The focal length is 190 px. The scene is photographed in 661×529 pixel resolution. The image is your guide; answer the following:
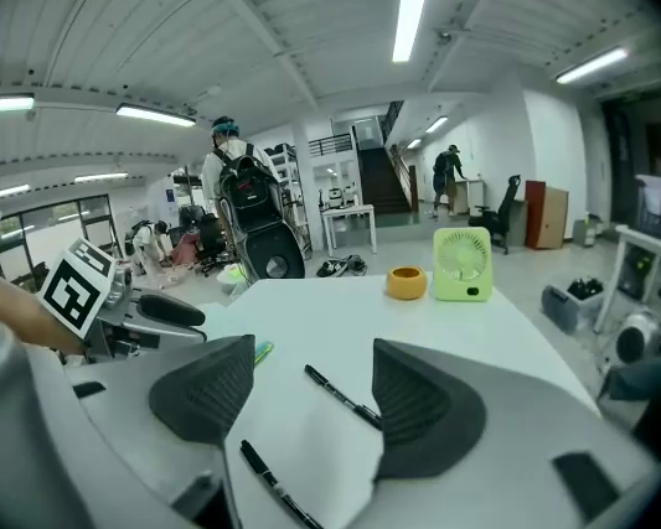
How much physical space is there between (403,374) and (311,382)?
0.240m

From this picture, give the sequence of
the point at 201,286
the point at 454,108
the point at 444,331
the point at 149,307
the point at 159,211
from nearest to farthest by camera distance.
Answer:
the point at 149,307, the point at 444,331, the point at 201,286, the point at 454,108, the point at 159,211

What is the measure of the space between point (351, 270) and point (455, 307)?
2.041m

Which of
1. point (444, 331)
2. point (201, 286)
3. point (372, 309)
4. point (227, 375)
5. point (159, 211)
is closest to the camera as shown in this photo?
point (227, 375)

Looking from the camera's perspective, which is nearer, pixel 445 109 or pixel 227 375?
pixel 227 375

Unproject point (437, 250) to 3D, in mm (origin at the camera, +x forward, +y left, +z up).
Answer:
(416, -250, 29)

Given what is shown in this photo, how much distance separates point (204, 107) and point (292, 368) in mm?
3586

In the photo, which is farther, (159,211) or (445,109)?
(159,211)

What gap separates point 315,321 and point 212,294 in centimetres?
241.2

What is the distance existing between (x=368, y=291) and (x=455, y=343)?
248mm

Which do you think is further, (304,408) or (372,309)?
(372,309)

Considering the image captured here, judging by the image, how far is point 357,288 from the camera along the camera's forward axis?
52.2 cm

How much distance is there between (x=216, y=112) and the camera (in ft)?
7.231

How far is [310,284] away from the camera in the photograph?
585mm

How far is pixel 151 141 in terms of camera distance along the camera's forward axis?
7.421 ft

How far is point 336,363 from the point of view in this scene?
29.2cm

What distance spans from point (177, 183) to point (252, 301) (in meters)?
5.988

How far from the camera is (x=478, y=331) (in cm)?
29.5

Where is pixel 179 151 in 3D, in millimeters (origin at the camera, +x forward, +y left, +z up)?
(3152, 3515, 2647)

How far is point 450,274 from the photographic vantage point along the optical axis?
0.398 metres

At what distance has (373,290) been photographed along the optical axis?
0.496 m

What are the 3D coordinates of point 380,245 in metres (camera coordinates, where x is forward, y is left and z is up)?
(3.270, -0.872, 0.320)

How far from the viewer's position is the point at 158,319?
0.550ft
